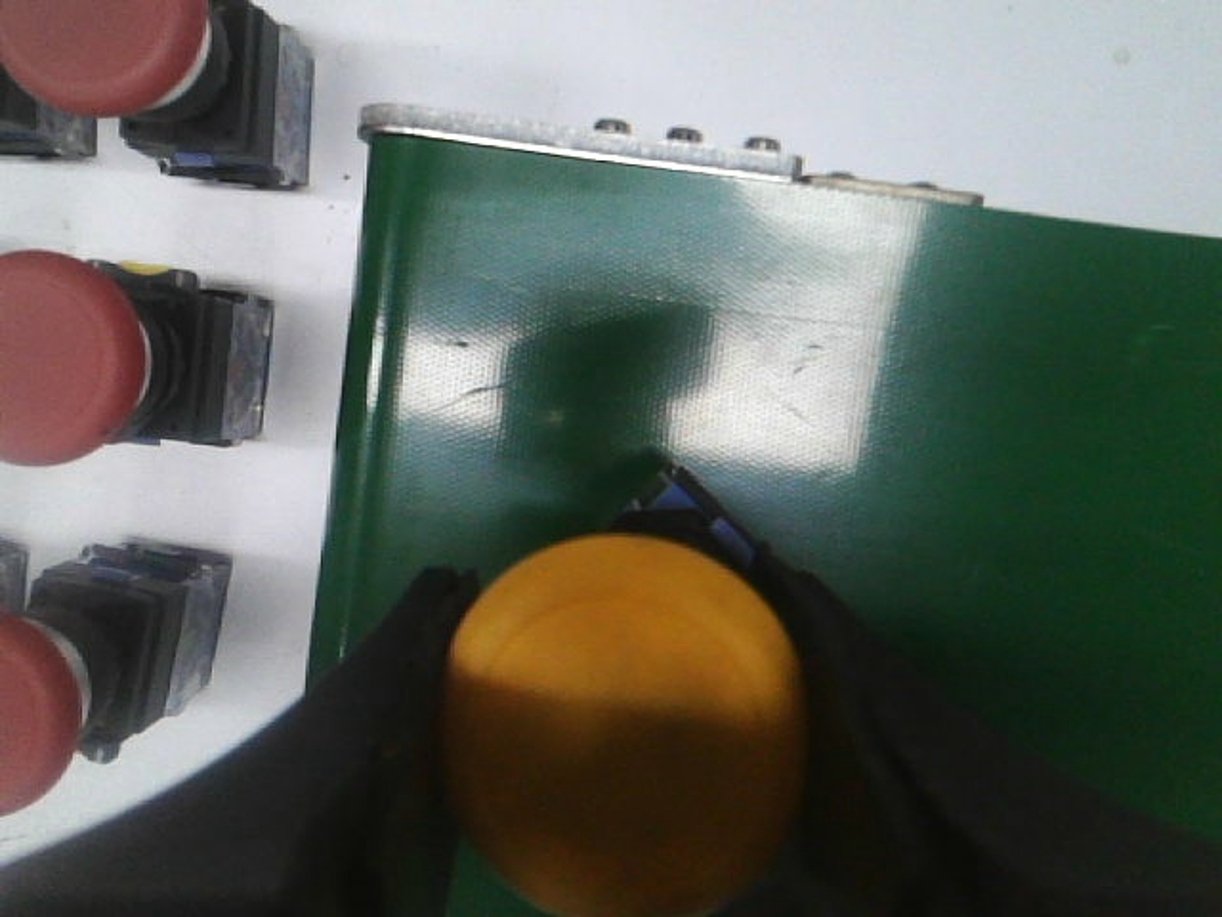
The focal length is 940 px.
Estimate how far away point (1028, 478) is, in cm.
16.9
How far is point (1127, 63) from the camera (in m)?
0.237
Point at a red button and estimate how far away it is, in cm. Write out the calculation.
Location: (73, 358)
Opposite edges: (74, 258), (74, 457)
Size in the image = 457 - 258 = 199 px
True size ≈ 3.5 cm
Depth = focal length × true size / size in the image = 940 × 3.5 / 199 = 16.5 cm
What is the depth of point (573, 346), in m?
0.169
